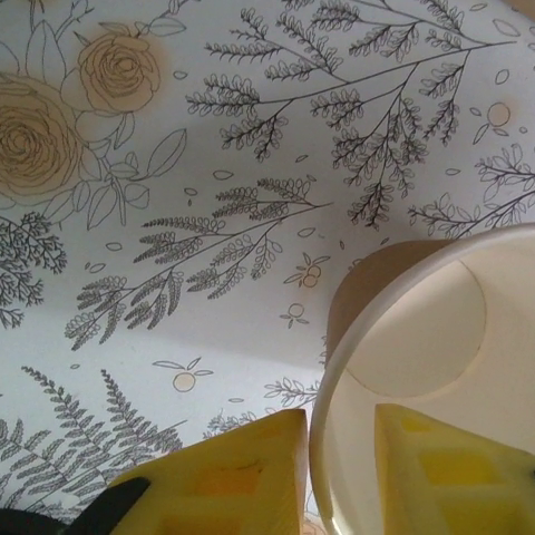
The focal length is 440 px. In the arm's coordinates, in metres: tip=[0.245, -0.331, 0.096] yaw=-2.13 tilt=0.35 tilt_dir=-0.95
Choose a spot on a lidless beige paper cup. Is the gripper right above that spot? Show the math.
Lidless beige paper cup: at (531, 334)
Going straight down, the gripper lands at: (312, 329)
Gap right in the image ≈ 0.068 m
Gap up in the image ≈ 0.005 m
Image right, in the arm's axes = (cos(yaw), sin(yaw)) = (cos(-2.13), sin(-2.13)) = (-0.531, -0.848)
Image up, in the arm's axes = (-sin(yaw), cos(yaw)) = (0.848, -0.531)
Move = gap right × image right + gap up × image up = 0.068 × (-0.531, -0.848) + 0.005 × (0.848, -0.531) = (-0.032, -0.060) m
New position = tip + move = (0.245, -0.331) + (-0.032, -0.060) = (0.213, -0.391) m
Length of the move = √((-0.032)² + (-0.060)²) = 0.068 m
Lined up (within 0.02 m)? 0.068 ≥ 0.02, so no
